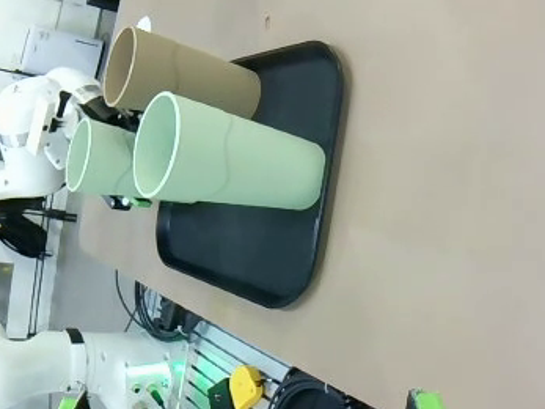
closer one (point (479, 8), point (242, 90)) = point (479, 8)
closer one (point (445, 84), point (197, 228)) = point (445, 84)
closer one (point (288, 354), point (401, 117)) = point (401, 117)
